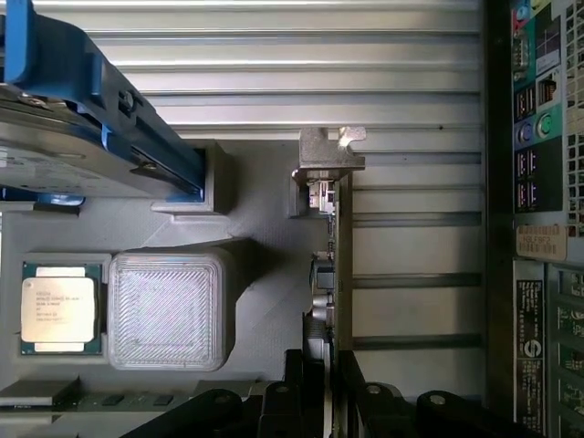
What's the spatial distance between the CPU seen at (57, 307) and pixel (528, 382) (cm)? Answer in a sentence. Measured in 3D, the distance from the CPU seen at (57, 307) to pixel (528, 382) is 28.0 centimeters.
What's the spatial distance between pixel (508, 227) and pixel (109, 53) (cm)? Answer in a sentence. Measured in 3D, the distance from pixel (508, 227) to pixel (109, 53) is 27.4 centimeters.
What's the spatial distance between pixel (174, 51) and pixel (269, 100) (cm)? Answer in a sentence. Measured in 3D, the distance from pixel (174, 51) to pixel (269, 100) is 7.0 centimeters.
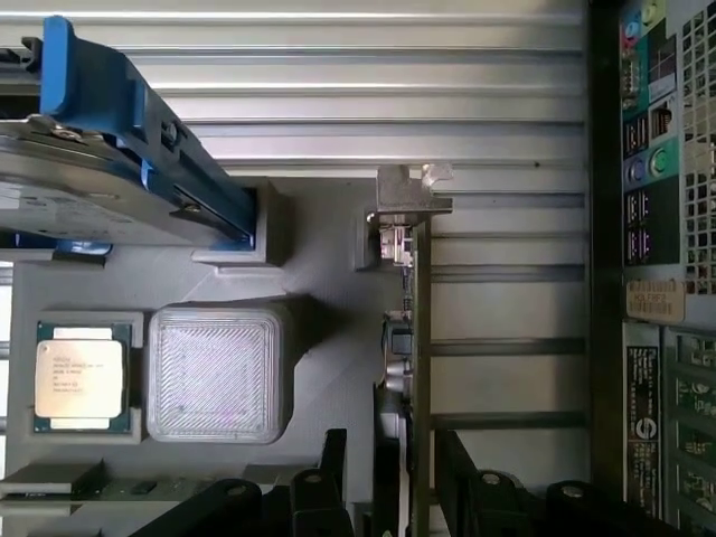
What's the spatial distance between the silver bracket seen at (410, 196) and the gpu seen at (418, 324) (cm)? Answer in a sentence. Measured in 3D, the distance from the silver bracket seen at (410, 196) to the gpu seen at (418, 324) is 5.8 centimeters.
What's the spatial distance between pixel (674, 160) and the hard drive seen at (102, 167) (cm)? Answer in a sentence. Measured in 3D, the distance from pixel (674, 160) to the hard drive seen at (102, 167) is 21.2 centimeters.
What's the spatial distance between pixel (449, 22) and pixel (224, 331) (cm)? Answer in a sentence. Measured in 3D, the distance from pixel (449, 22) to pixel (224, 331) is 22.9 centimeters.
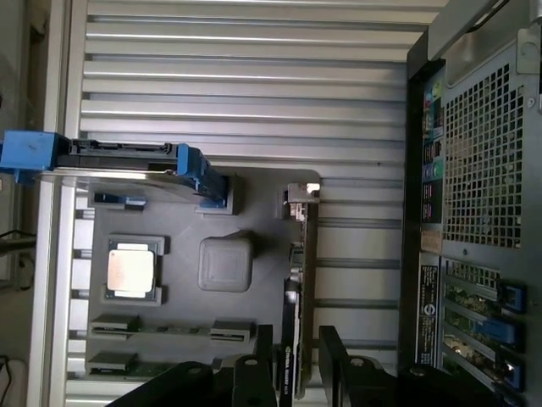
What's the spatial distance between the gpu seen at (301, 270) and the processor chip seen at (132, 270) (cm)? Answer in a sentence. Measured in 3D, the distance from the gpu seen at (301, 270) to the processor chip seen at (132, 270) is 16.3 centimeters.
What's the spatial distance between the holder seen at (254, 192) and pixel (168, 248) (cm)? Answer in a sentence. Measured in 3D, the distance from the holder seen at (254, 192) to pixel (168, 248) is 10.1 centimeters.
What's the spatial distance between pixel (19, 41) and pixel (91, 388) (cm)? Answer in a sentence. Measured in 3D, the distance from pixel (19, 41) to pixel (91, 388) is 122.3 centimeters.
